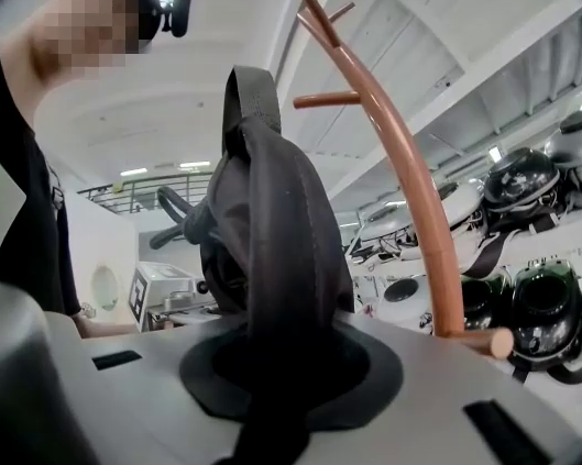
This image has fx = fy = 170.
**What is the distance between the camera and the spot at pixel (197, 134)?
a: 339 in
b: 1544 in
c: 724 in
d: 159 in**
d

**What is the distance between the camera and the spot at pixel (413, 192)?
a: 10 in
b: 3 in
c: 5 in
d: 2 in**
c

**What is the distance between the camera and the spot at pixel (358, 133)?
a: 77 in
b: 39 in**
a

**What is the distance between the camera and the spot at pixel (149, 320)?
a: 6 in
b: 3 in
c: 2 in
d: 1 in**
a

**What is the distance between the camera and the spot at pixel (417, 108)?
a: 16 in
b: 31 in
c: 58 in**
c

